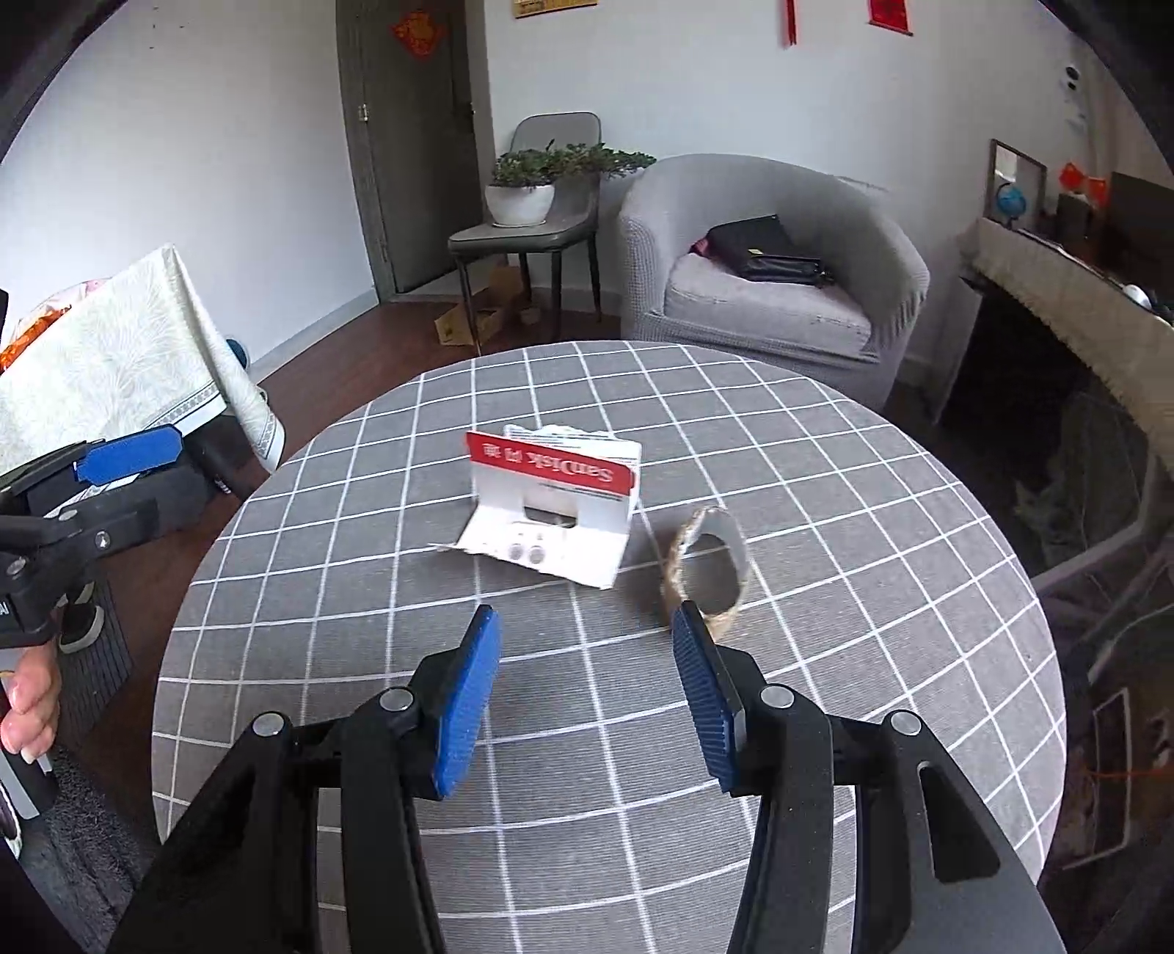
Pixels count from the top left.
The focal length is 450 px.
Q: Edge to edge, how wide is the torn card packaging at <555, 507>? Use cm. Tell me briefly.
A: Around 7.8cm, I'd say.
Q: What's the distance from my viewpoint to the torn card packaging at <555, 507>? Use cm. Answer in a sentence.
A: The camera is 20.7cm from the torn card packaging at <555, 507>.
